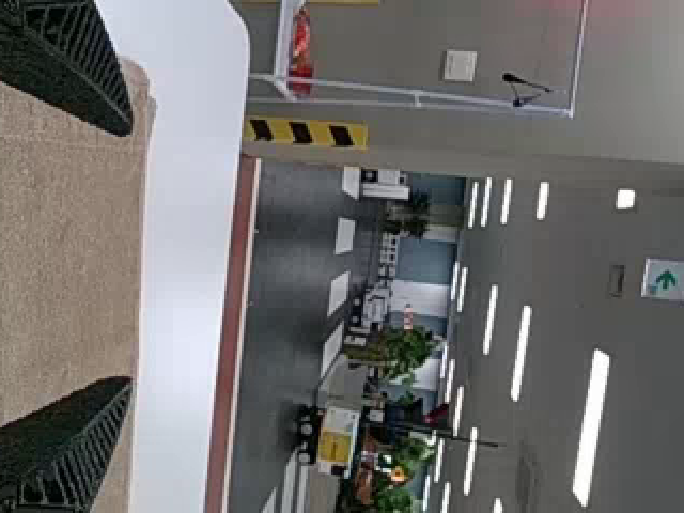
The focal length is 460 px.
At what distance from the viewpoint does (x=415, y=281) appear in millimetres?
12577

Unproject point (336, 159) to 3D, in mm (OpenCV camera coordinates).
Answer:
(-33, -539, 2567)

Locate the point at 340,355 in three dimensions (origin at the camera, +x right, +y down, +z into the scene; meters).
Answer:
(-0.031, 1.796, 8.397)

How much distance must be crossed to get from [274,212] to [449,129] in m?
1.99

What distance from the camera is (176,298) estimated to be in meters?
0.50

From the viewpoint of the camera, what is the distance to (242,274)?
311.1cm

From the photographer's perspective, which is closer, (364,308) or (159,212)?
(159,212)

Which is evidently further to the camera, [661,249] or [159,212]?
[661,249]

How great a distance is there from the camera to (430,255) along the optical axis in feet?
41.04

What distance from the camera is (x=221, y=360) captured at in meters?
2.95

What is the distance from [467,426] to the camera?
374.90 inches

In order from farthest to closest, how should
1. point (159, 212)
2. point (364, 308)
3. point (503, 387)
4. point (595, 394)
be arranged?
1. point (364, 308)
2. point (503, 387)
3. point (595, 394)
4. point (159, 212)

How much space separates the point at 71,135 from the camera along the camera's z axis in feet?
0.97

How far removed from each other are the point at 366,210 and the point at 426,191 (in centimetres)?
339.9

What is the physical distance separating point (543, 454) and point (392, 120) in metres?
4.35

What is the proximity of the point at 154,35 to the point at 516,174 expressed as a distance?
2.33m

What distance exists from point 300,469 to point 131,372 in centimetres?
599.5

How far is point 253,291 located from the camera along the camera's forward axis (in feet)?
11.11

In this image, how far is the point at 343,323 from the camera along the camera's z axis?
829.3cm

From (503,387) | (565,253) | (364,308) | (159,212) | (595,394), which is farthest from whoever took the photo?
(364,308)

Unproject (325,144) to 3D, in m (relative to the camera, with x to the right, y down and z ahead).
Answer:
(-0.076, -0.512, 2.108)

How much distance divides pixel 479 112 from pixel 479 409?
758.9 centimetres
